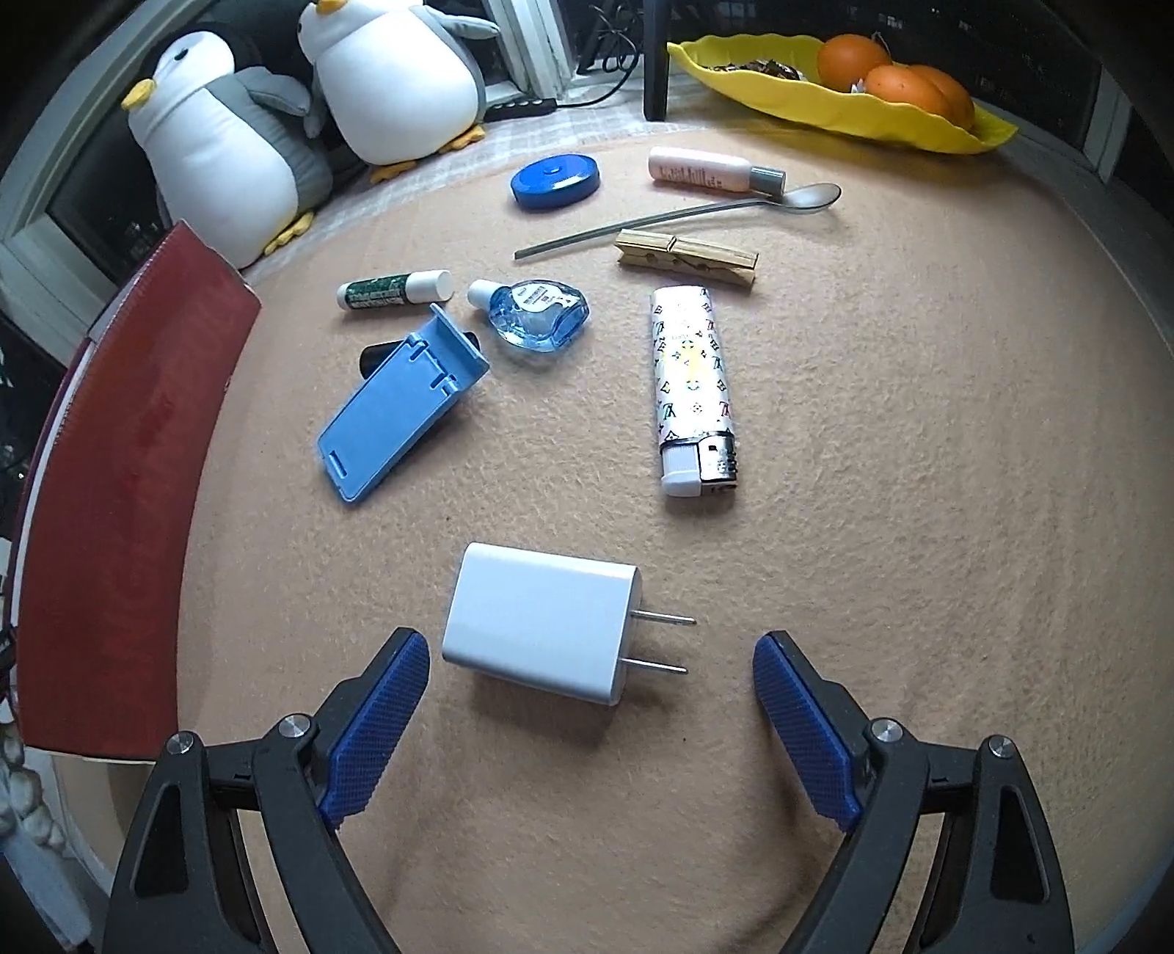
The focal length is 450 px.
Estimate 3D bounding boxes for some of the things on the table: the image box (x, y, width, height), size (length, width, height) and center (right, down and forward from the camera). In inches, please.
small blue bottle: [467, 280, 122, 73]; [2.1, 1.1, 0.7]; [-1.1, -2.5, 6.6] in

